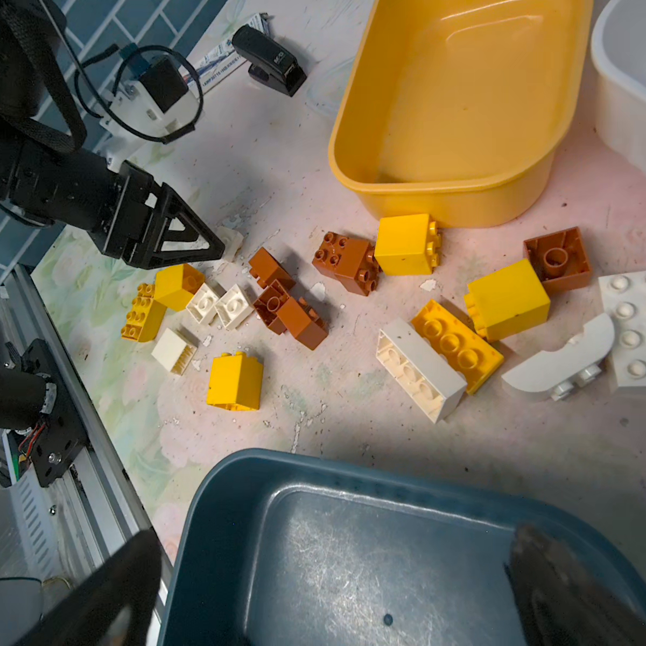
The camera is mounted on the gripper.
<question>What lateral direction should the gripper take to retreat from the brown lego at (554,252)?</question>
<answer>Left</answer>
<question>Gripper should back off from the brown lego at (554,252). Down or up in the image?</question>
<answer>Down</answer>
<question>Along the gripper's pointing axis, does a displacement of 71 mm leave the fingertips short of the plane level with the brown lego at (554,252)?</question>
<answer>Yep</answer>
